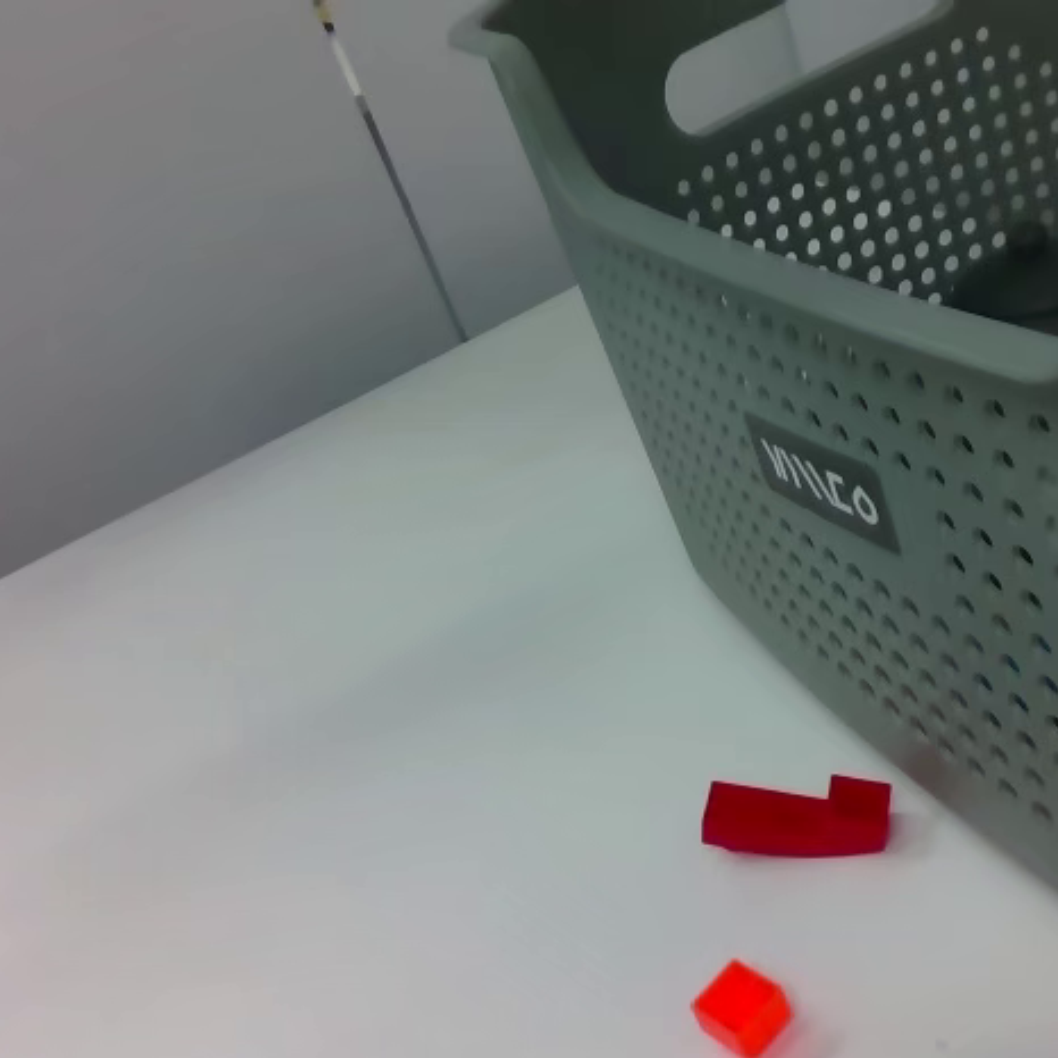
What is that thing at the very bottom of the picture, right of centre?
It is a small, bright red cube.
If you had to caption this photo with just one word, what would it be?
Basket
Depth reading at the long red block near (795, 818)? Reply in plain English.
Maybe 355 millimeters.
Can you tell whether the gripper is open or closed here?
No, the gripper isn't visible
